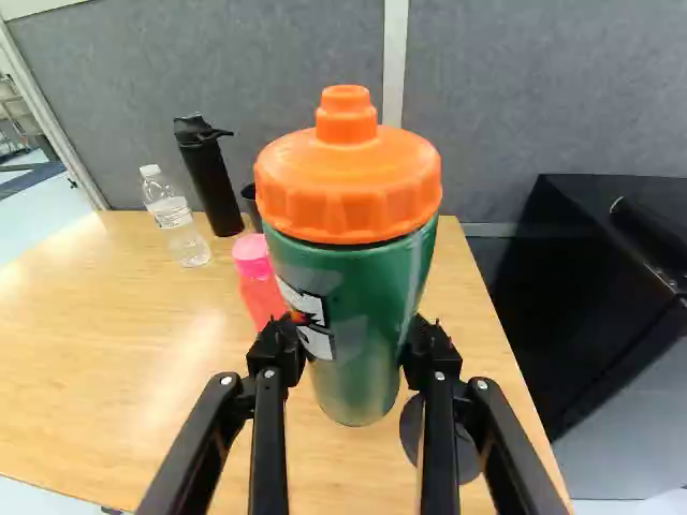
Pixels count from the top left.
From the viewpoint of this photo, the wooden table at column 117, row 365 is 37 centimetres away.
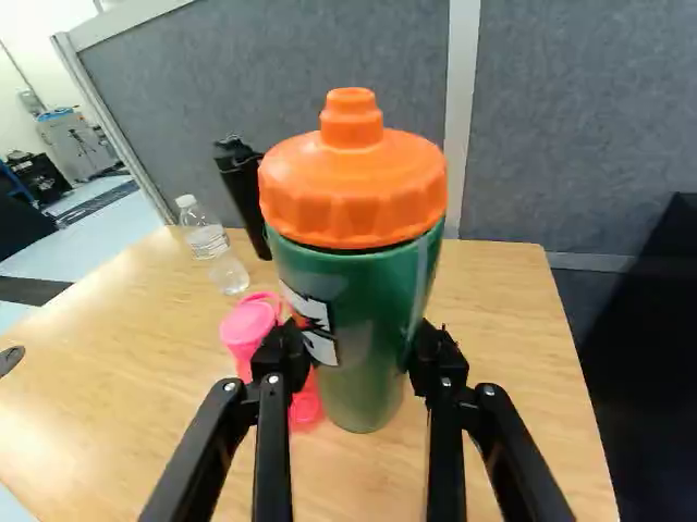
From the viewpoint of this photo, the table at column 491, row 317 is 41 centimetres away.
